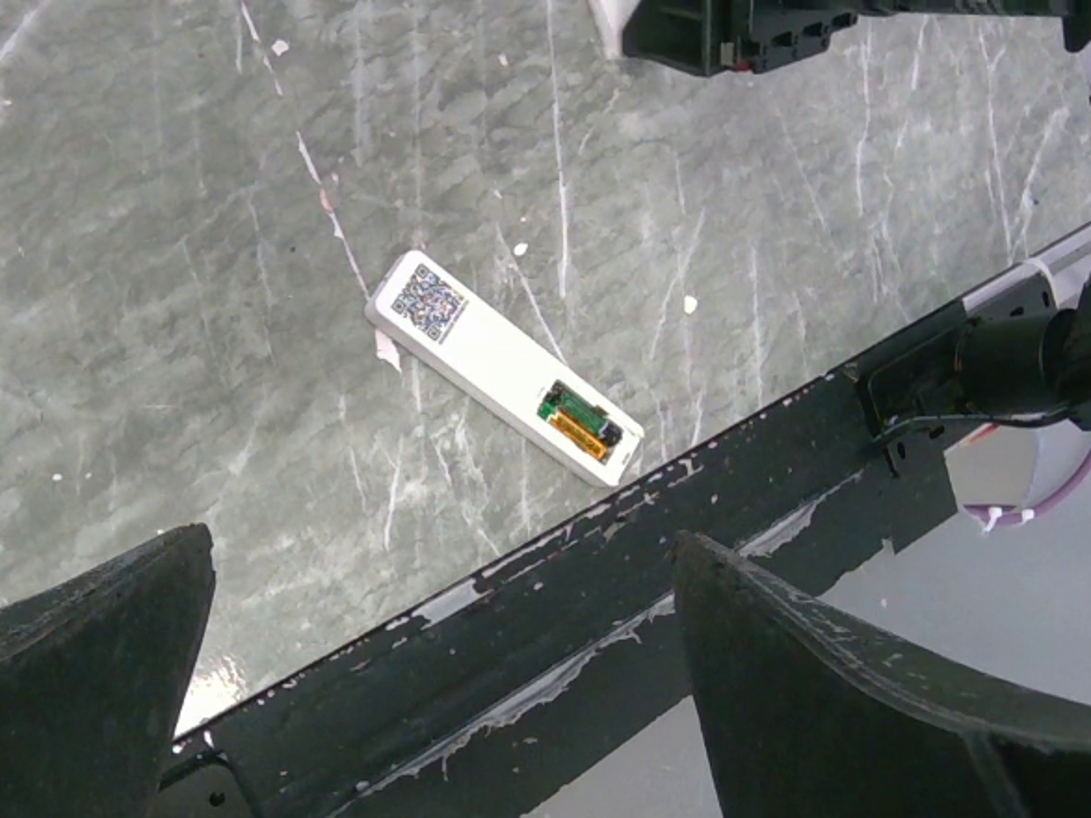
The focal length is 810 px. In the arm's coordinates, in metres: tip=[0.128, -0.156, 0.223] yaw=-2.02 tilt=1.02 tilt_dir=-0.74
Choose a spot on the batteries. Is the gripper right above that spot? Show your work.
Batteries: at (580, 419)
Going straight down, the gripper lands at: (245, 519)
Gap right in the picture ≈ 0.154 m
Gap up in the picture ≈ 0.050 m
Picture right, in the arm's axes = (cos(yaw), sin(yaw)) = (cos(-2.02), sin(-2.02)) = (-0.434, -0.901)
Picture up, in the arm's axes = (-sin(yaw), cos(yaw)) = (0.901, -0.434)
Move = gap right · picture right + gap up · picture up = 0.154 · (-0.434, -0.901) + 0.050 · (0.901, -0.434) = (-0.022, -0.160) m
Goal = tip + move = (0.128, -0.156) + (-0.022, -0.160) = (0.106, -0.316) m
Distance to move = √((-0.022)² + (-0.160)²) = 0.162 m
Lined up (within 0.02 m)? 0.162 ≥ 0.02, so no
